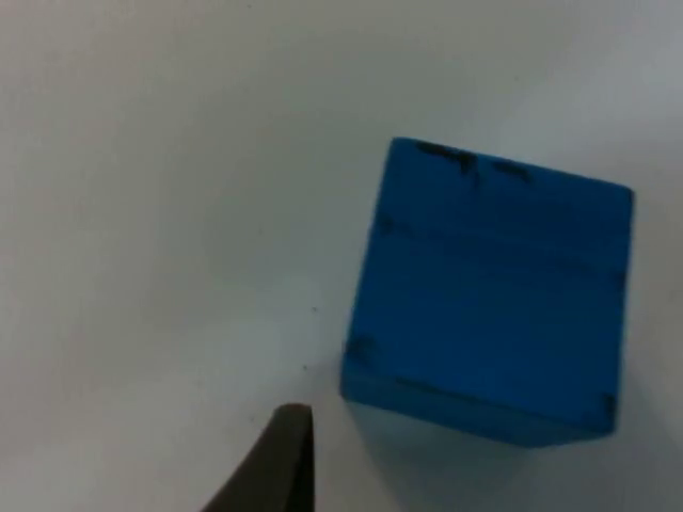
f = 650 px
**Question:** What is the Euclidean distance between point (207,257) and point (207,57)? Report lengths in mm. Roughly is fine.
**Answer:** roughly 63 mm

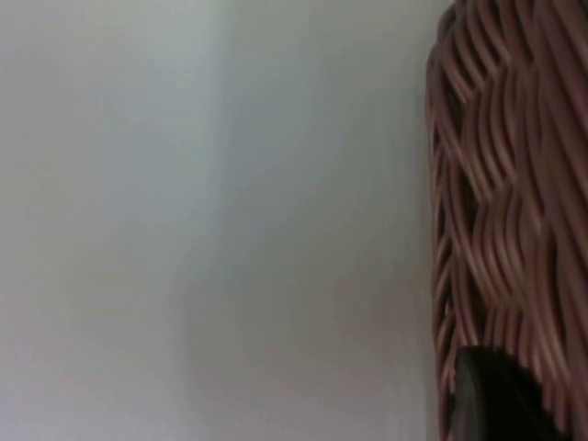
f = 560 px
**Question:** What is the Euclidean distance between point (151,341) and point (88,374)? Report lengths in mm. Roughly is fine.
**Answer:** roughly 17 mm

